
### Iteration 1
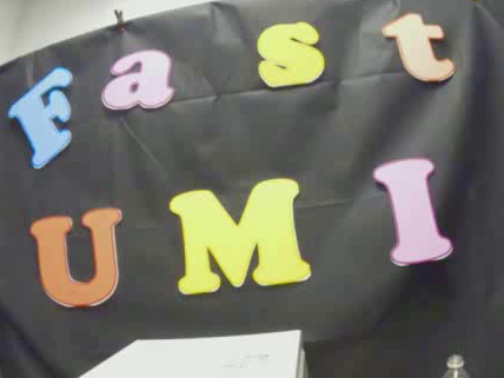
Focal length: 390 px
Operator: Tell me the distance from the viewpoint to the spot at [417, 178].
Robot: 99.9 cm
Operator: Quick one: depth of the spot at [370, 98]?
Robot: 108.1 cm
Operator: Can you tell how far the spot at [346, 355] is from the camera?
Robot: 93.4 cm

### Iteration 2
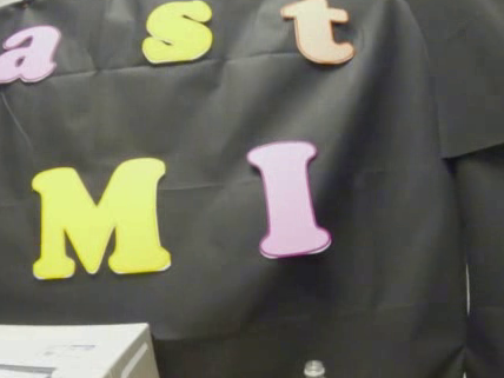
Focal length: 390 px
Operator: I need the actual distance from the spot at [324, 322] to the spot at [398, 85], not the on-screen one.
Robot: 77.9 cm
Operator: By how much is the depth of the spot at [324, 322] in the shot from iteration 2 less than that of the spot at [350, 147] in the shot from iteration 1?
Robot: 18.4 cm
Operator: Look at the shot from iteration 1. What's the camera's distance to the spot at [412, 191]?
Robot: 99.5 cm
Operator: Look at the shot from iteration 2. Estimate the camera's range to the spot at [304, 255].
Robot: 91.7 cm
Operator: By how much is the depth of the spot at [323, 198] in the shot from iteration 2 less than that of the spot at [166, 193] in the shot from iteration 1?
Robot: 16.0 cm
